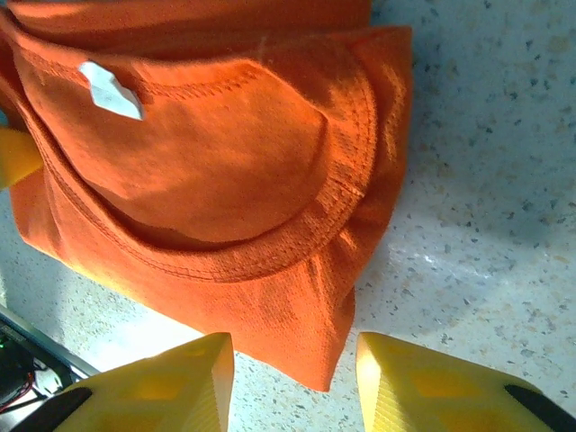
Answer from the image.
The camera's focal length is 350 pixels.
<question>What's the distance to the spot at pixel [220, 408] from the camera position?</question>
<answer>7.9 cm or so.</answer>
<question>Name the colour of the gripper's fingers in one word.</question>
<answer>Yellow</answer>
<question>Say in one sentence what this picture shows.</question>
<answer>A folded orange t-shirt lies on a pale speckled surface, with yellow gripper fingers at the bottom of the view.</answer>
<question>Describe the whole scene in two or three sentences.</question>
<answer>An orange t-shirt lies folded on a light, speckled surface, with its round neckline facing up and a small white label at the collar. Two yellow gripper fingers with ridged inner edges reach in from the bottom, and another yellow object is partly visible at the left edge. Some dark equipment with wires shows in the lower left corner.</answer>
<question>Is the t-shirt near [208, 172] set back farther from the camera than the spot at pixel [83, 328]? (yes/no)</question>
<answer>No</answer>
